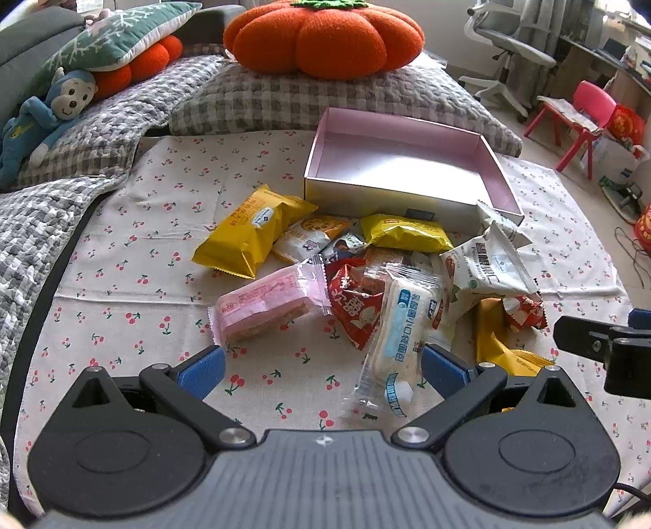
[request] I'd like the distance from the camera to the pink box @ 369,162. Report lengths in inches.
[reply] approx. 16 in
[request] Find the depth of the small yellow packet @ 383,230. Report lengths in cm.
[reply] approx. 27 cm
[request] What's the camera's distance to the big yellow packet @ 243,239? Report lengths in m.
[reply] approx. 0.26 m
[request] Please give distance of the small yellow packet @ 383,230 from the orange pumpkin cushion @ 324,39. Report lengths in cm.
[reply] approx. 32 cm
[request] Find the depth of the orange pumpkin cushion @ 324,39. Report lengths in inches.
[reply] approx. 14 in
